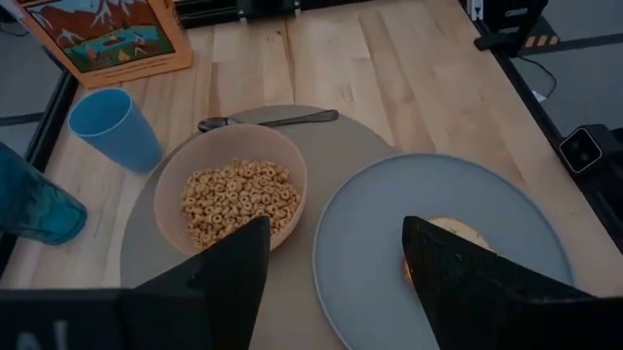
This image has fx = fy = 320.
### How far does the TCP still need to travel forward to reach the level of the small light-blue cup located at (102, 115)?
Looks like 322 mm.

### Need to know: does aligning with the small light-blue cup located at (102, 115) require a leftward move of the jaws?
Yes

